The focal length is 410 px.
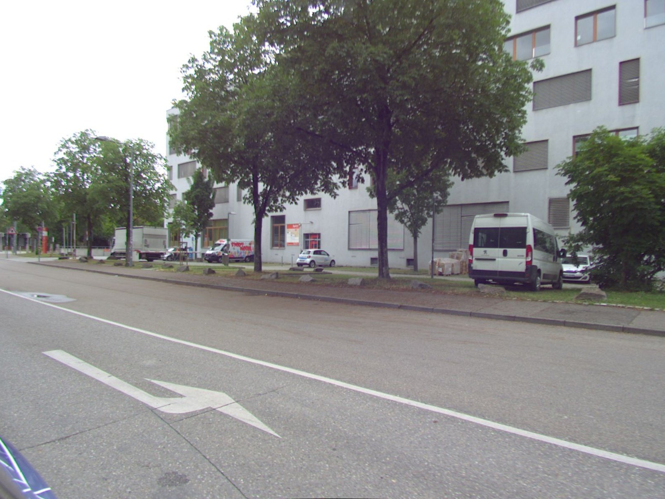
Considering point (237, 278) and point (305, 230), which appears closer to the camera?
point (237, 278)

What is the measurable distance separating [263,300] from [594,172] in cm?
1176

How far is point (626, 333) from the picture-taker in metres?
7.80

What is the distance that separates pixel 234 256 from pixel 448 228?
2295 cm

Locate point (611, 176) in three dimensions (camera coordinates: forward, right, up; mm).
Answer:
(12220, 8297, 2109)

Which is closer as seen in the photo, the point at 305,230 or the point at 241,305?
the point at 241,305

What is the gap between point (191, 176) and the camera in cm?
5488

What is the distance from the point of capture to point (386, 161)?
16.0 meters

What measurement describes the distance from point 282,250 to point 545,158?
25938 millimetres

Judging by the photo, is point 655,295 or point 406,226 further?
point 406,226

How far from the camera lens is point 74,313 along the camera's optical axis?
34.5 feet

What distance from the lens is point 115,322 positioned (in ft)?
30.0

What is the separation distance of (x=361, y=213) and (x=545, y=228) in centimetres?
2353

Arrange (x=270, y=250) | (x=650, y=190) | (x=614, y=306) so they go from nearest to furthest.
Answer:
(x=614, y=306) → (x=650, y=190) → (x=270, y=250)

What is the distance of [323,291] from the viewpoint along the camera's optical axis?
14919 millimetres

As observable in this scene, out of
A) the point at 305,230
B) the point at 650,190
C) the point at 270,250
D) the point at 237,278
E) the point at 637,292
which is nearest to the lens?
the point at 650,190

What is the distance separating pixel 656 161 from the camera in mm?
12249

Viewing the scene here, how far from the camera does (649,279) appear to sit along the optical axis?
1354cm

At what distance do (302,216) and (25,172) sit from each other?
38.8 meters

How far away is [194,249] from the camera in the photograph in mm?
54102

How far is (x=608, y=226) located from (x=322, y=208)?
92.4ft

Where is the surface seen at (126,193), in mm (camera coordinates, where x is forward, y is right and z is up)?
(32354, -16016, 4241)

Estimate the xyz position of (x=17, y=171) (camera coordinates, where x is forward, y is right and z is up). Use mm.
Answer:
(53491, -40320, 9698)
